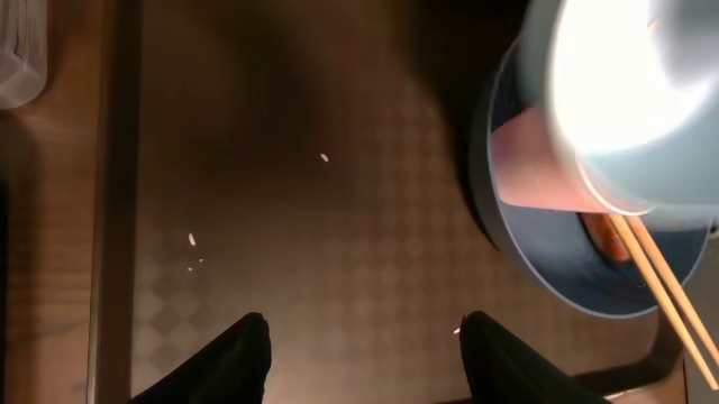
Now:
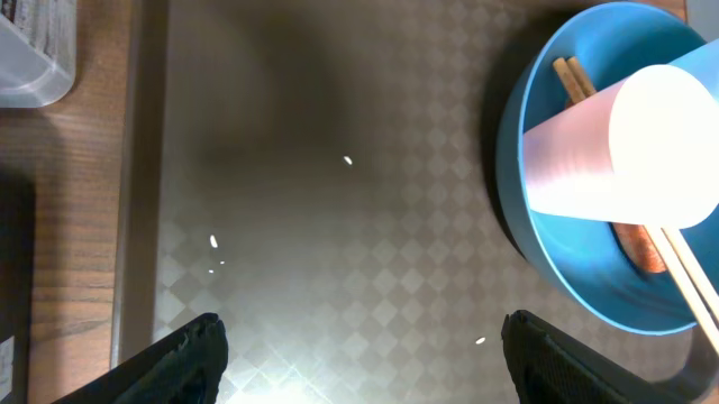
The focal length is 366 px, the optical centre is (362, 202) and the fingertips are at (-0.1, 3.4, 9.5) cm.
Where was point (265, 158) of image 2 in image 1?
[242, 157]
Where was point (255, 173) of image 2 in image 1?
[232, 172]
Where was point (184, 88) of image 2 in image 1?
[160, 89]
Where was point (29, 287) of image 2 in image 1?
[4, 291]
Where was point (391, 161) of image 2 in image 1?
[366, 158]
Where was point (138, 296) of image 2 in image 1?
[116, 296]
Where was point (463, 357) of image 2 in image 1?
[441, 348]
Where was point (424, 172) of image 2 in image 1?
[399, 169]
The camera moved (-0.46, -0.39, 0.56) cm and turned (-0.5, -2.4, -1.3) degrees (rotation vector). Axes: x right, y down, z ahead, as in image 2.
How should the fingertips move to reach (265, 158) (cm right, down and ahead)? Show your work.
In image 1: (242, 157)
Lens distortion: small
Without the rotation = (242, 157) rotated by (0.5, 2.4, 1.3) degrees = (260, 152)
Parallax in y = 152 - 158 = -6 px, too small to triangulate
Depth by eye: about 19.9 cm
Right of the camera = (x - centre x) * depth / focal length = (265 - 362) * 19.9 / 366 = -5.3 cm
Down from the camera = (y - centre y) * depth / focal length = (158 - 202) * 19.9 / 366 = -2.4 cm
Offset = (right, down, depth) - fingertips = (-5.3, -2.4, 19.9) - (-0.1, 3.4, 9.5) = (-5.2, -5.8, 10.4) cm
Between the fingers? no
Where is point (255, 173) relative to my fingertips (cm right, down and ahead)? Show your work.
In image 1: (232, 172)
Lens distortion: small
Without the rotation = (232, 172) rotated by (0.5, 2.4, 1.3) degrees = (250, 166)
Parallax in y = 166 - 173 = -7 px, too small to triangulate
Depth by eye: about 19.7 cm
Right of the camera = (x - centre x) * depth / focal length = (255 - 362) * 19.7 / 366 = -5.8 cm
Down from the camera = (y - centre y) * depth / focal length = (173 - 202) * 19.7 / 366 = -1.6 cm
Offset = (right, down, depth) - fingertips = (-5.8, -1.6, 19.7) - (-0.1, 3.4, 9.5) = (-5.7, -5.0, 10.2) cm
Between the fingers? no
